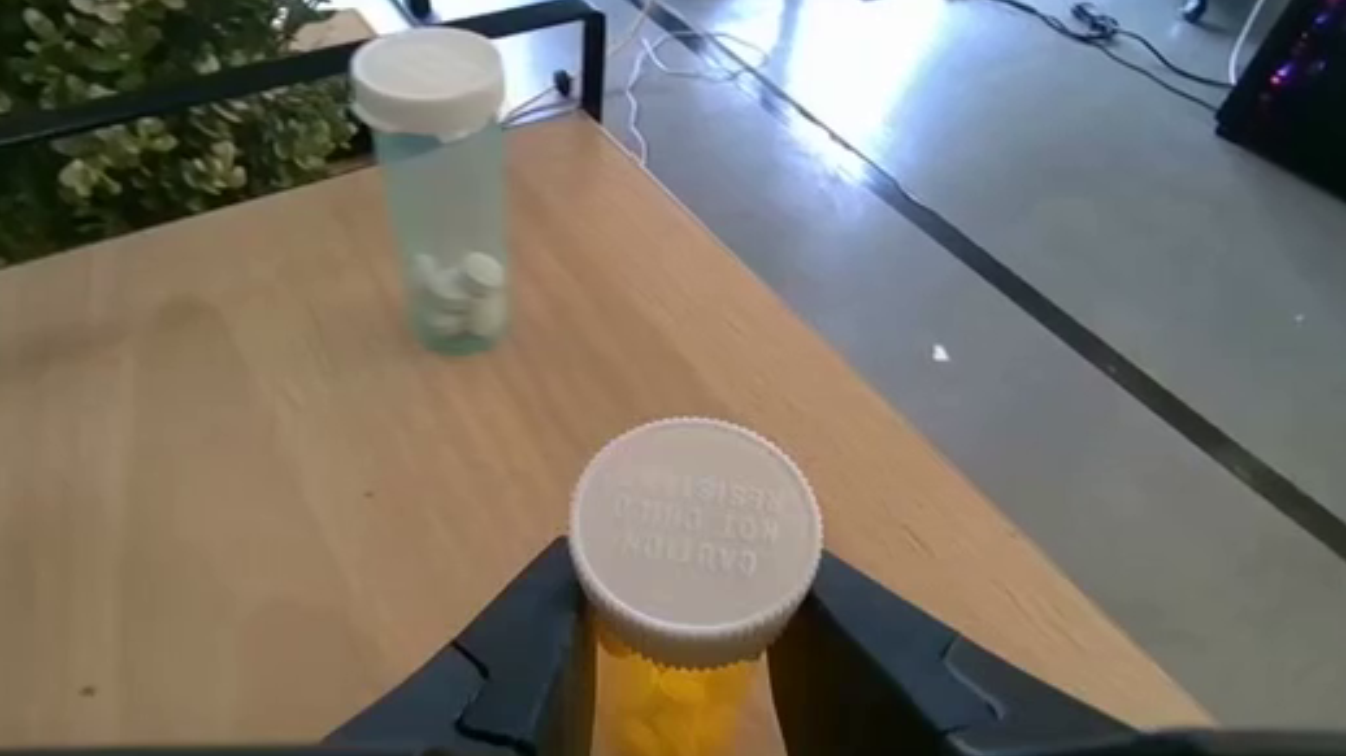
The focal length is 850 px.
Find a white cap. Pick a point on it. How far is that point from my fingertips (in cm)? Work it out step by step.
Where the fingertips would meet: pixel (689, 568), depth ~ 10.9 cm
White cap: pixel (697, 513), depth ~ 8.8 cm
Forward = object depth - fingertip depth = 8.8 - 10.9 = -2.1 cm
Right of the fingertips ~ -0.1 cm
Down from the fingertips ~ -0.9 cm
Distance = sqrt(forward**2 + right**2 + down**2) = sqrt((-2.1)**2 + (-0.1)**2 + (-0.9)**2) = 2.3 cm
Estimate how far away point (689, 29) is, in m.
2.381
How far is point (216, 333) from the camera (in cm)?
18.5
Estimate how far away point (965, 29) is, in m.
2.463
